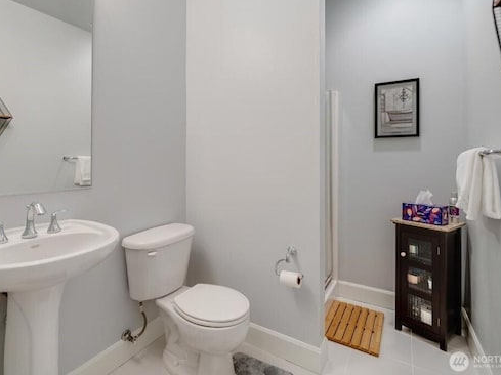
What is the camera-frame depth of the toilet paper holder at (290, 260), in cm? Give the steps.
Opposite edges: (288, 246), (303, 277)
Actual size across the line of sight ~ 20.7 cm
Size in pixels = sqrt((303 - 288)**2 + (277 - 246)**2) = 34 px
Focal length ~ 280 px
Depth = focal length * actual size / size in pixels = 280 * 20.7 / 34 = 170.5 cm
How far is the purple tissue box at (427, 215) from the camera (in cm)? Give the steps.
Opposite edges: (401, 211), (448, 216)
Actual size across the line of sight ~ 31.3 cm
Size in pixels = sqrt((448 - 401)**2 + (216 - 211)**2) = 47 px
Depth = focal length * actual size / size in pixels = 280 * 31.3 / 47 = 186.5 cm
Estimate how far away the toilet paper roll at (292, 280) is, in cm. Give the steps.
Opposite edges: (278, 276), (302, 281)
Actual size across the line of sight ~ 13.9 cm
Size in pixels = sqrt((302 - 278)**2 + (281 - 276)**2) = 25 px
Depth = focal length * actual size / size in pixels = 280 * 13.9 / 25 = 155.7 cm
